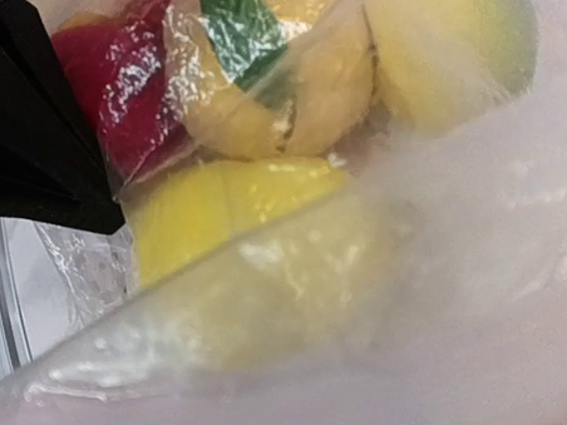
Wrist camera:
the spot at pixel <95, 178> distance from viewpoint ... 12.2 centimetres.
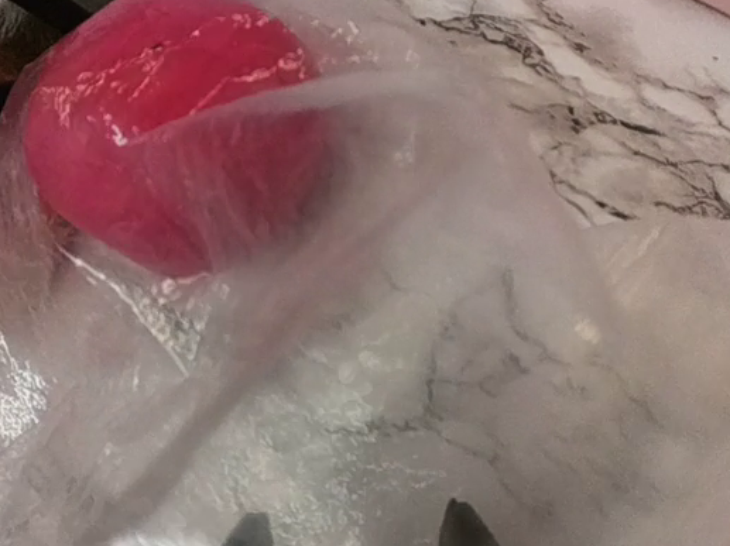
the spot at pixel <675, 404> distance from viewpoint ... 10.0 centimetres.
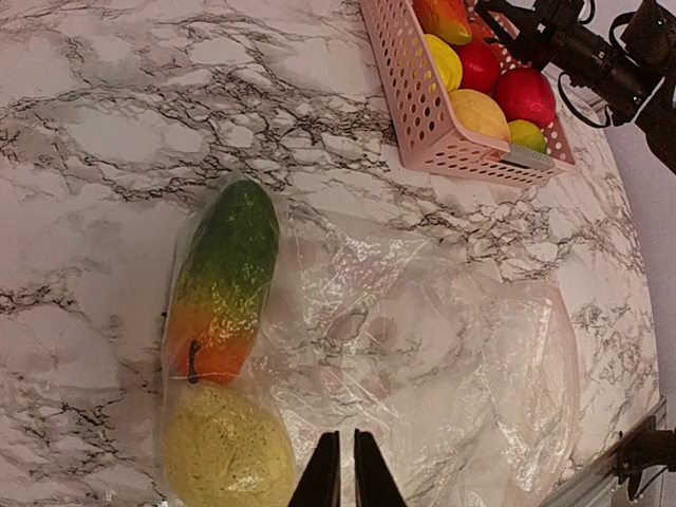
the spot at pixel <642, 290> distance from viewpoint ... 55.0 centimetres.
